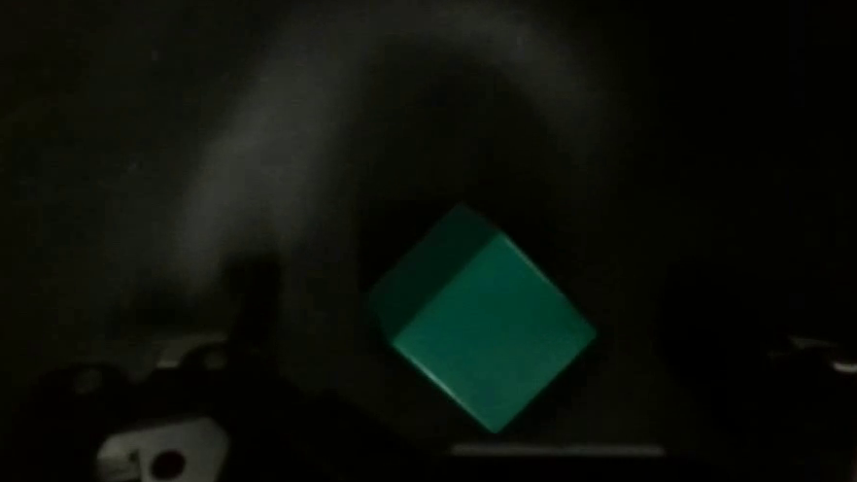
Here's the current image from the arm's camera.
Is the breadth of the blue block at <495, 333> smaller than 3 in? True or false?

True.

